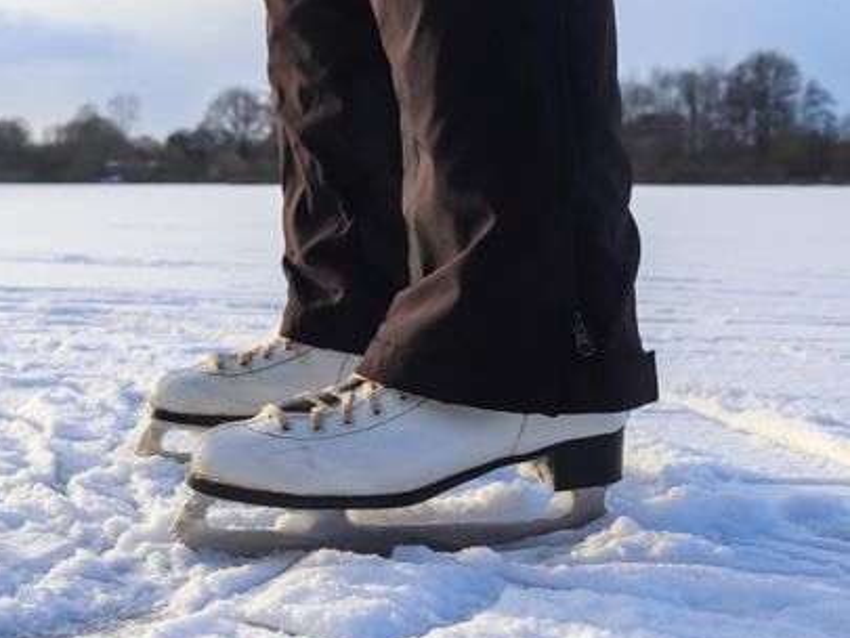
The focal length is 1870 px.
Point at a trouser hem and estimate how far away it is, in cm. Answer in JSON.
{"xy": [515, 380], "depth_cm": 114.2}
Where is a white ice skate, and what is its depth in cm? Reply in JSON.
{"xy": [389, 469], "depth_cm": 116.2}
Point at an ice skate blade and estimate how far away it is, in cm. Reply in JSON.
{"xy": [370, 534], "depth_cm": 118.1}
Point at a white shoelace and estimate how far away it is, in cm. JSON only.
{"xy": [330, 403], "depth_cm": 119.6}
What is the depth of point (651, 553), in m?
1.15
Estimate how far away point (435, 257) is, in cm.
118.0
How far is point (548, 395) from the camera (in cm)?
114.4
